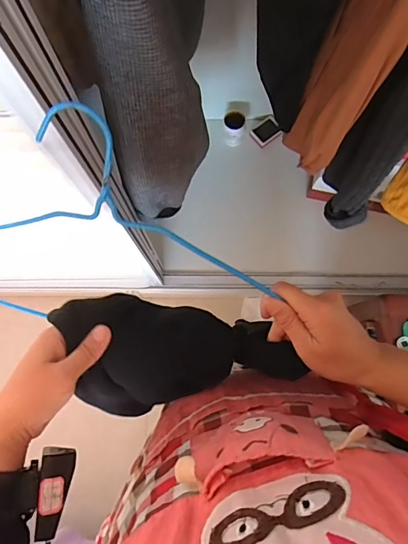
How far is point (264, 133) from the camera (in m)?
1.392
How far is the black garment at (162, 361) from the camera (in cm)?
41.8
